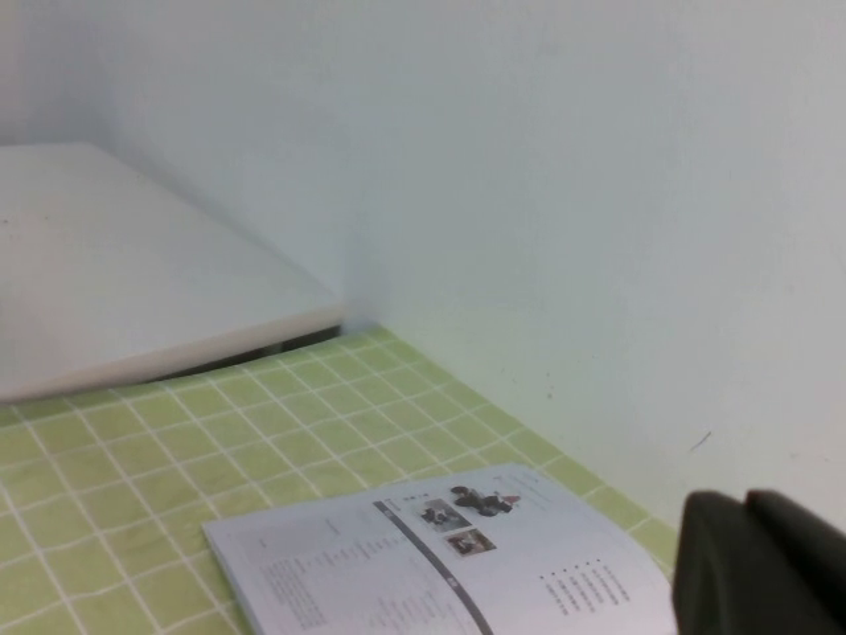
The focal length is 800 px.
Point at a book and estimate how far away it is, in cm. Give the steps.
Position in the image: (450, 569)
Opposite edges: (212, 549), (644, 549)
Span in pixels = 644 - 212 = 432 px
True span ≈ 31.5 cm
Depth = focal length × true span / span in pixels = 800 × 31.5 / 432 = 58.3 cm
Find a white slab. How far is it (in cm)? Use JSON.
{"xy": [120, 277], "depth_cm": 91.4}
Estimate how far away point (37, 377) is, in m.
0.72
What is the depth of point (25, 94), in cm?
141.0
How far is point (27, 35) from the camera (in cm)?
136.1
